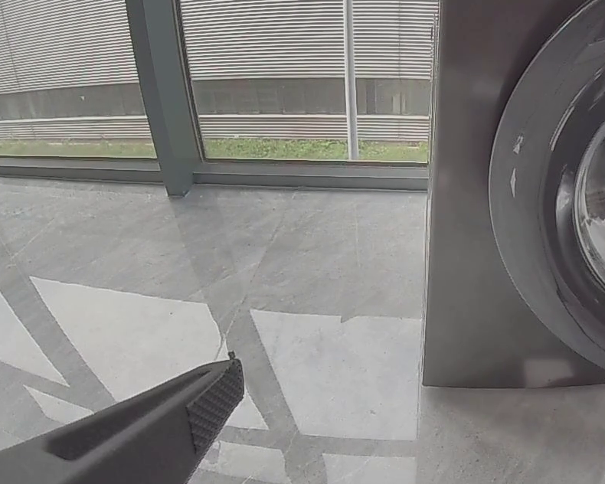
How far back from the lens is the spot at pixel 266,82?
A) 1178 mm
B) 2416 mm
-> A)
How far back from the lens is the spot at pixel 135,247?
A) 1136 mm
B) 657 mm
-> A)
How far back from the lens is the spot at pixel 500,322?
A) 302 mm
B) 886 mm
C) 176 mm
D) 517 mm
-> D)
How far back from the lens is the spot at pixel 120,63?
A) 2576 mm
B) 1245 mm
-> B)
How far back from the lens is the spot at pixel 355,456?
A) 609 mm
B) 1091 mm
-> A)
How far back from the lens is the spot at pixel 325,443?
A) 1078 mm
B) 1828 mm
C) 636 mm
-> C)
